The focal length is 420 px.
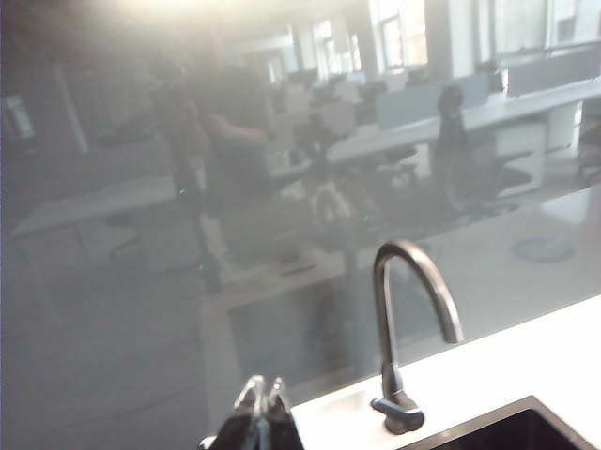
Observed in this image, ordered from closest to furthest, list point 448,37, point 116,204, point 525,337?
point 116,204, point 448,37, point 525,337

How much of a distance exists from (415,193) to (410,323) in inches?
10.35

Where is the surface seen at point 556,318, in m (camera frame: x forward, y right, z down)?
(0.887, 0.513, 0.191)

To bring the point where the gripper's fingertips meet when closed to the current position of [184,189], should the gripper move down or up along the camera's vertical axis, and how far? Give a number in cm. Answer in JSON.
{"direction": "up", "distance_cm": 8.9}

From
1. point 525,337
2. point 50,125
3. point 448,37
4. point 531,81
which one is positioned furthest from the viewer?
point 525,337

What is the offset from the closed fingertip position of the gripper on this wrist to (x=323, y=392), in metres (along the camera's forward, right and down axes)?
(0.699, 0.037, 0.271)

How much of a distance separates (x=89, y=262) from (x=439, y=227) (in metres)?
0.556

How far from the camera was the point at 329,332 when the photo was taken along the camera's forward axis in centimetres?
75.5

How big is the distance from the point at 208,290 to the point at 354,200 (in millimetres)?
270

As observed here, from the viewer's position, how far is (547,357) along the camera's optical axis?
857 millimetres

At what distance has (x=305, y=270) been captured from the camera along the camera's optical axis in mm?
699

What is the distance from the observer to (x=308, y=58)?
58.8 centimetres

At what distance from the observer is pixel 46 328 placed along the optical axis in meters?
0.604

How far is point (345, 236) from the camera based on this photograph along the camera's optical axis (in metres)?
0.700

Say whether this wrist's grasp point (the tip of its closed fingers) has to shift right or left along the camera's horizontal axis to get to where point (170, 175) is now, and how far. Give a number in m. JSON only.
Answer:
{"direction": "left", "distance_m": 0.180}

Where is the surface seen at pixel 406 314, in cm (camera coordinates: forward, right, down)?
(80.3, 18.4, 16.7)

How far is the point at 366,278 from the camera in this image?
742mm

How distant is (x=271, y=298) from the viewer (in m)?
0.698

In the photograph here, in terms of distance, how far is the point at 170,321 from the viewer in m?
0.657

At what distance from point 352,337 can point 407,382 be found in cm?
16.5

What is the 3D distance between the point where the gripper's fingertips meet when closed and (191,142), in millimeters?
530

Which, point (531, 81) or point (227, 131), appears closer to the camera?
point (227, 131)

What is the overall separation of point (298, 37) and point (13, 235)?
455 millimetres

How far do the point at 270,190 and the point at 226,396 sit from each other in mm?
367

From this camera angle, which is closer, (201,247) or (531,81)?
(201,247)

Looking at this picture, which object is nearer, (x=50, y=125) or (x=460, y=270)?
(x=50, y=125)

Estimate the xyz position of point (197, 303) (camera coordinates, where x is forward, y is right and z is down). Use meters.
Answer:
(0.661, -0.172, 0.120)
